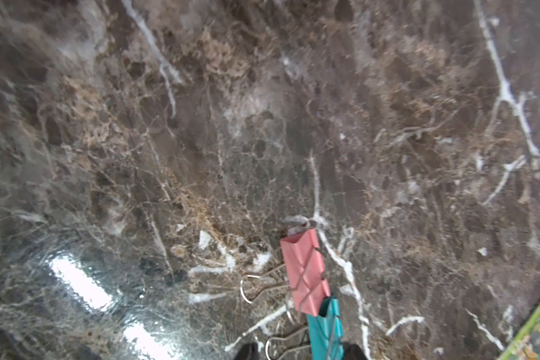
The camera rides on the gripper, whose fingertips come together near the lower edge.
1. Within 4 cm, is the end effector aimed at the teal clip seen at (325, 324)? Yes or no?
No.
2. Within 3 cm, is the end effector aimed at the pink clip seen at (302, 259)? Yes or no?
Yes.
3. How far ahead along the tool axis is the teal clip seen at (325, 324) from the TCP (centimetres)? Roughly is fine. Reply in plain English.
To be level with the teal clip seen at (325, 324), the gripper must still advance 6 cm.
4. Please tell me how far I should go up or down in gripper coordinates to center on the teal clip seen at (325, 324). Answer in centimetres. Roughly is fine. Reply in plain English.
For the arm to point straight at the teal clip seen at (325, 324), its up/down shift in gripper coordinates is 6 cm down.
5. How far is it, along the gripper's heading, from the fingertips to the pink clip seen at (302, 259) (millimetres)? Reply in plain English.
The remaining forward travel before the fingers are even with the pink clip seen at (302, 259) is 76 mm.
